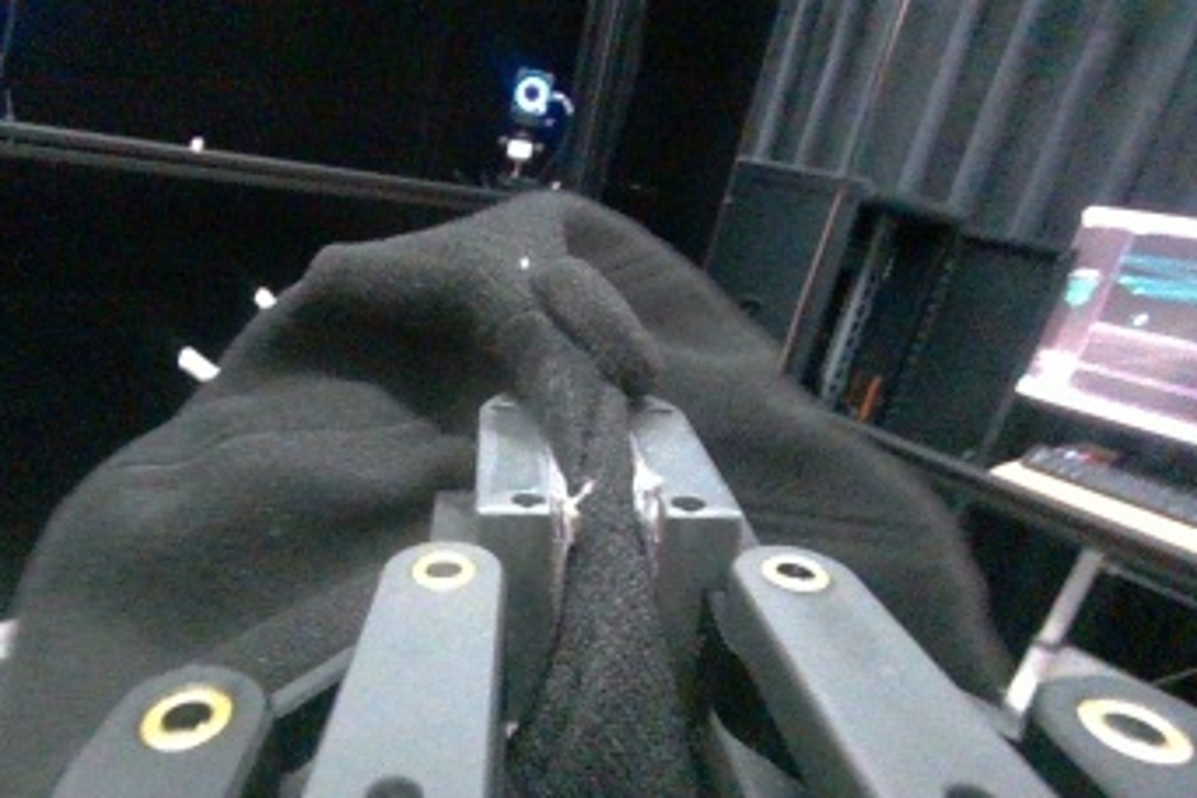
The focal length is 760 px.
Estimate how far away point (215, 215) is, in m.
1.151
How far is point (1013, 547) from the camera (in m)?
1.724
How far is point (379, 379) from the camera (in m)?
0.145
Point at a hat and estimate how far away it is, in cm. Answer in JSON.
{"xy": [337, 526], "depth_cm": 11.3}
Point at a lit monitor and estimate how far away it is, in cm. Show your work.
Position in the image: (1160, 316)
Opposite edges: (1127, 429), (1195, 219)
Size in the image = √((1195 − 1127)² + (429 − 219)²) = 221 px
Real size ≈ 36.2 cm
Depth = focal length × real size ÷ size in the image = 760 × 36.2 ÷ 221 = 124.5 cm
